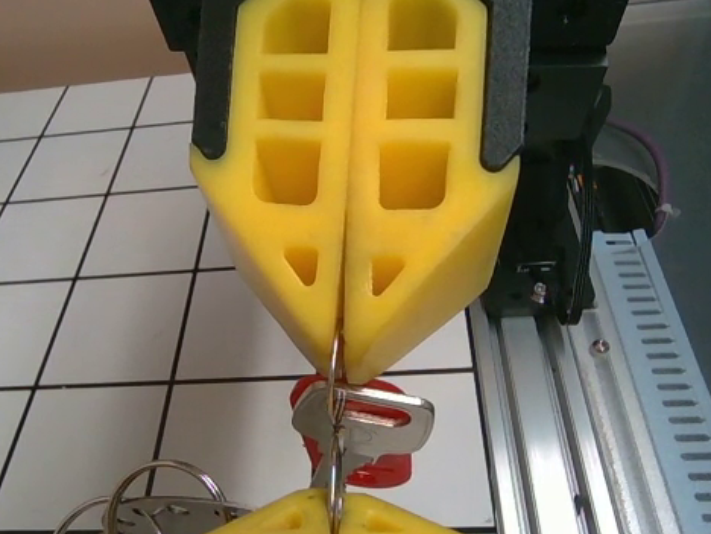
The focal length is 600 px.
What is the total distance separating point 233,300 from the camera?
43.6cm

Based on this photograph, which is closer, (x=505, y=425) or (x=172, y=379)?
(x=505, y=425)

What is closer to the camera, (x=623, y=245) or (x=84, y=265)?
(x=623, y=245)

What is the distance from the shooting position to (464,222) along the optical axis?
0.089 metres

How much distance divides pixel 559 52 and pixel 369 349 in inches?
3.49

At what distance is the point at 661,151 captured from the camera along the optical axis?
499mm

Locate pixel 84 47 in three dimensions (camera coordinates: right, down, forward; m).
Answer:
(-0.317, -0.256, 0.698)

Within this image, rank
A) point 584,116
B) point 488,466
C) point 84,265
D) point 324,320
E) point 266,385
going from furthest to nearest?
1. point 84,265
2. point 266,385
3. point 488,466
4. point 584,116
5. point 324,320

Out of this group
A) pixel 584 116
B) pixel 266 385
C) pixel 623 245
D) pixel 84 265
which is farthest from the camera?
pixel 84 265

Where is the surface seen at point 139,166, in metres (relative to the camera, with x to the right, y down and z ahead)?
(-0.202, -0.093, 0.554)

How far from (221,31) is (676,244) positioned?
418 mm

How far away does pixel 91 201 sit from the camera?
52.7 cm

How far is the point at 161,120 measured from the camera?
0.601m

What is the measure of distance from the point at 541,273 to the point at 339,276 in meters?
0.347

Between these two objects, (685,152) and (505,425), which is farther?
(685,152)

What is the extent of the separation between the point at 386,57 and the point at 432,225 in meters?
0.027

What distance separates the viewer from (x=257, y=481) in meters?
0.342

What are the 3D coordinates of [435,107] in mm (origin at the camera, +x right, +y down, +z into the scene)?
(12, -25, 97)

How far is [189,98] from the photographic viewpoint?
623mm

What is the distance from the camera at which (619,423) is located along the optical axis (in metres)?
0.348

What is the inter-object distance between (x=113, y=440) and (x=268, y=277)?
32.9 centimetres

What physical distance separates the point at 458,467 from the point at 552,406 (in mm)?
70

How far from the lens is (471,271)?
100 mm
